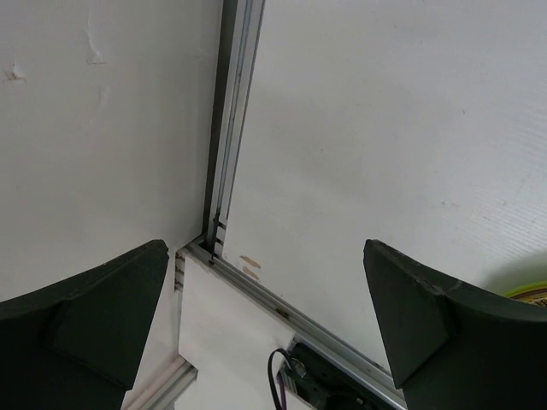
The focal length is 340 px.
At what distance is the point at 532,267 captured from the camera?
0.806ft

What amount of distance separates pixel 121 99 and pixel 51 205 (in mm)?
111

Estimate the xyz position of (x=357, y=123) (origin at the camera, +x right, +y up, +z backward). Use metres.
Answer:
(0.067, 0.071, -0.274)

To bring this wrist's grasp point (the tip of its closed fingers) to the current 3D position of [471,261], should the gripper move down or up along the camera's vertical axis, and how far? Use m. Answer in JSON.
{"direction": "down", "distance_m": 0.026}

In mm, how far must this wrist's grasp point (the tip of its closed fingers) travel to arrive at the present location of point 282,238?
226

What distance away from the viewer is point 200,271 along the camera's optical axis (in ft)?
1.592

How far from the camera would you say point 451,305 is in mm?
75

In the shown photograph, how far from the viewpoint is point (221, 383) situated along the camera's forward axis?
1.954 ft

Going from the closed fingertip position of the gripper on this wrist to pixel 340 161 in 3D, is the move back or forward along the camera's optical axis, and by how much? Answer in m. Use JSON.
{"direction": "forward", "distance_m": 0.147}

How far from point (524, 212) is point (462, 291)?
0.649ft

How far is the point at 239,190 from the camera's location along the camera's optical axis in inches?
15.00

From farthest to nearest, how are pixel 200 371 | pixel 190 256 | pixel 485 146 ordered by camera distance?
pixel 200 371 > pixel 190 256 > pixel 485 146

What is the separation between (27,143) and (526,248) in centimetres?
37.5

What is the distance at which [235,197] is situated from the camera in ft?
1.277

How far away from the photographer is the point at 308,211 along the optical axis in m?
0.339

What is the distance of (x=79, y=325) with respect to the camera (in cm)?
8.3

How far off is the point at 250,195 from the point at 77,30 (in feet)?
0.693

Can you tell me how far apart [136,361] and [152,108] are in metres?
0.280

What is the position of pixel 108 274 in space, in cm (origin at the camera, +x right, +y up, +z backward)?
(-5.1, -2.0, -10.0)

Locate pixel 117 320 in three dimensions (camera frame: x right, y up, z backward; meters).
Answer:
(-0.049, -0.034, -0.103)

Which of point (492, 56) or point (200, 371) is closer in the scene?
point (492, 56)

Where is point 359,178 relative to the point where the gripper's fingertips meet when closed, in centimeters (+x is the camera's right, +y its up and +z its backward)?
(7.9, 4.4, -14.4)

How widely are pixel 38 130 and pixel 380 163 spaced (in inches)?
10.53

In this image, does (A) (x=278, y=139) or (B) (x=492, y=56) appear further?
(A) (x=278, y=139)

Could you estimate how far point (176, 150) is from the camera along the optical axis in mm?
397

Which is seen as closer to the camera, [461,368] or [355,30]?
[461,368]

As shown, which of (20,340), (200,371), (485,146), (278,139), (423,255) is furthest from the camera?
(200,371)
